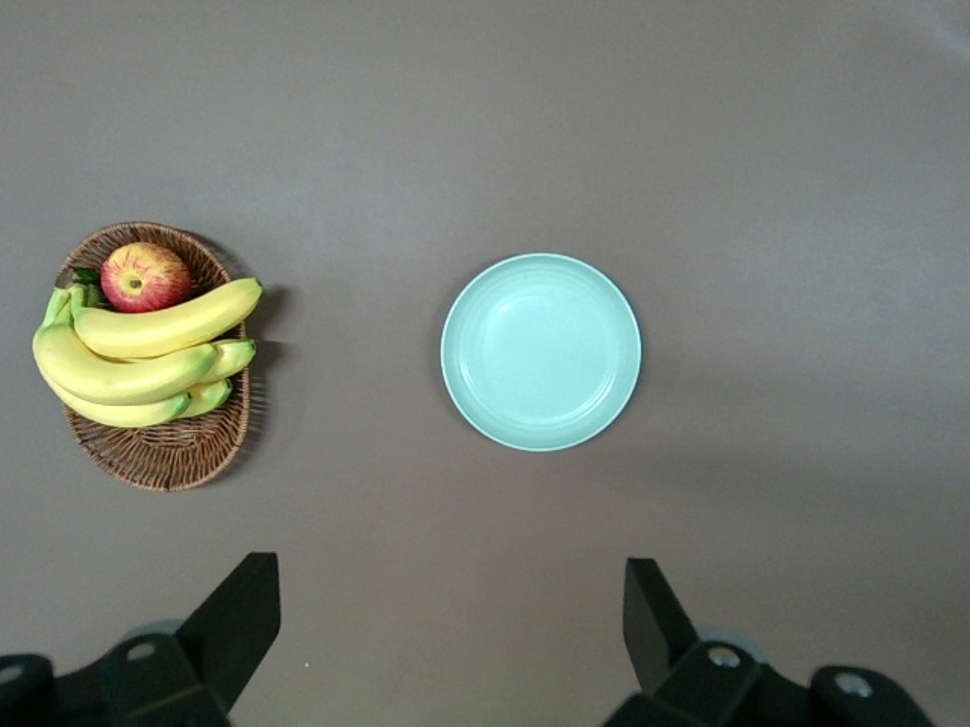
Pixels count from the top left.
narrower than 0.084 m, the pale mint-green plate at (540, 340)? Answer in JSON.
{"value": false}

